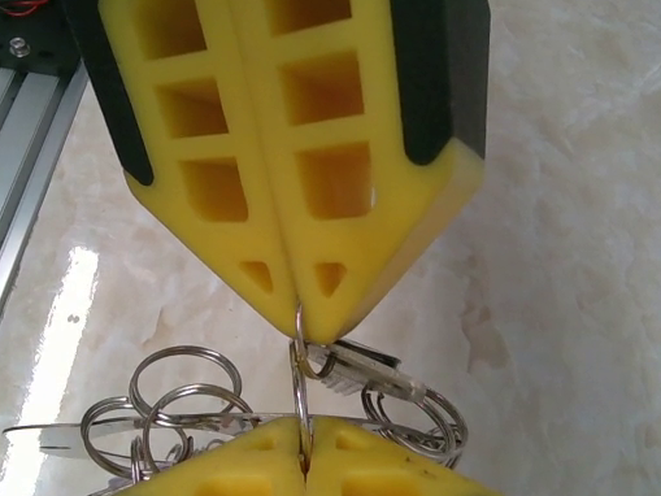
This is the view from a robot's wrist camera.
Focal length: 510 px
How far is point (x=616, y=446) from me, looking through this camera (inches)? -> ~11.8 in.
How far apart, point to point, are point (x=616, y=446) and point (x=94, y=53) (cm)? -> ~33.4 cm.
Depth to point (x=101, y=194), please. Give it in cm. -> ~31.3 cm.
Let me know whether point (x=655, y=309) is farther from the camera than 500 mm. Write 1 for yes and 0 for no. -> 0
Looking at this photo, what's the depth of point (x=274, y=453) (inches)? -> ~3.0 in.
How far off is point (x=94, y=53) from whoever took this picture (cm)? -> ~7.0 cm.
